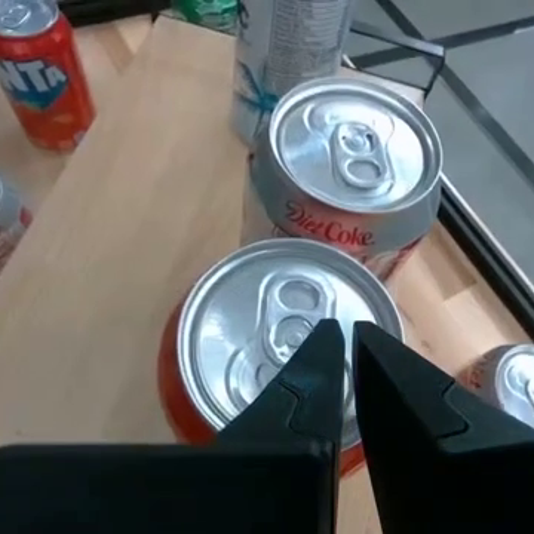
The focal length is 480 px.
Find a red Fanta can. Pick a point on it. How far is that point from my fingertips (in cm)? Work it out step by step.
Where the fingertips would meet: pixel (358, 344), depth ≈ 10.9 cm
Red Fanta can: pixel (25, 31), depth ≈ 34.3 cm
Forward = object depth - fingertip depth = 34.3 - 10.9 = 23.4 cm
Right of the fingertips ≈ -21.6 cm
Down from the fingertips ≈ -18.4 cm
Distance = √(forward² + right² + down²) = √(23.4² + (-21.6)² + (-18.4)²) = 36.8 cm
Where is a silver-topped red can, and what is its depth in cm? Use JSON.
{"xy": [287, 282], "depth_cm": 12.1}
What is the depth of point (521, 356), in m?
0.288
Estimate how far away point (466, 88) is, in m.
1.866
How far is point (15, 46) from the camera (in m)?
0.343
